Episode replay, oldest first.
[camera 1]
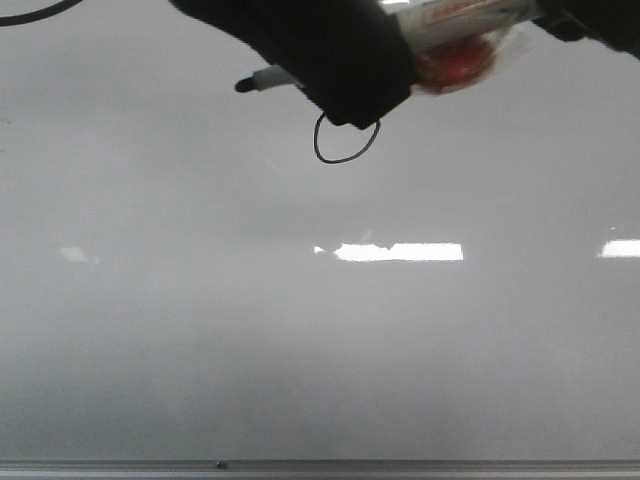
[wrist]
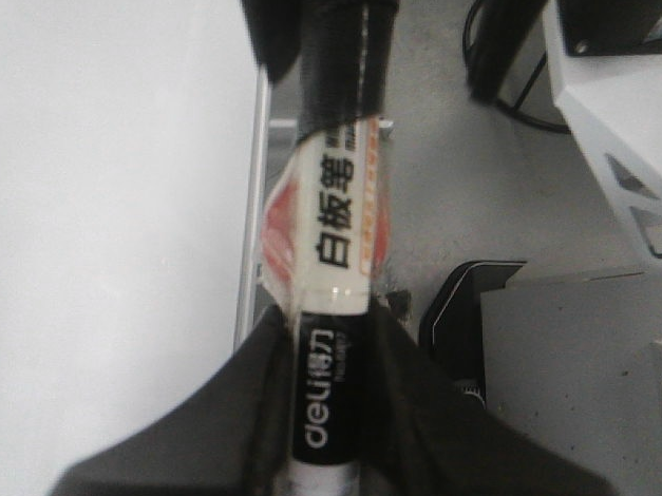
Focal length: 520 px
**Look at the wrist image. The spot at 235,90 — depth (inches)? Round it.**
18

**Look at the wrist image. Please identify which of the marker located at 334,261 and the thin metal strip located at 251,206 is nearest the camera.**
marker

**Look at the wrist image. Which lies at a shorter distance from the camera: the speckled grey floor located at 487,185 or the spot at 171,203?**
spot at 171,203

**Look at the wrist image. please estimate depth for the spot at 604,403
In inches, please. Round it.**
22

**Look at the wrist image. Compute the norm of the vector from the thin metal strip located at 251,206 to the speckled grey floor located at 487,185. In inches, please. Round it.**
33

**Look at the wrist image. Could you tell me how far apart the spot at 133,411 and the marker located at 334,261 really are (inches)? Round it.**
11

